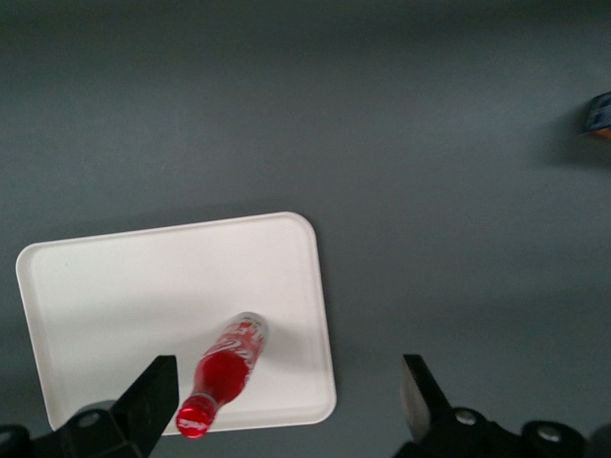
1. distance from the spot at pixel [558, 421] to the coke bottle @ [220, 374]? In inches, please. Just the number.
16.5
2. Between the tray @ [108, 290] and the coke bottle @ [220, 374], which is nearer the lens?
coke bottle
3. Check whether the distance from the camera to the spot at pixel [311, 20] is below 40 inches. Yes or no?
yes
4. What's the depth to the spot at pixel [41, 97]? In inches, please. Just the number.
17.8
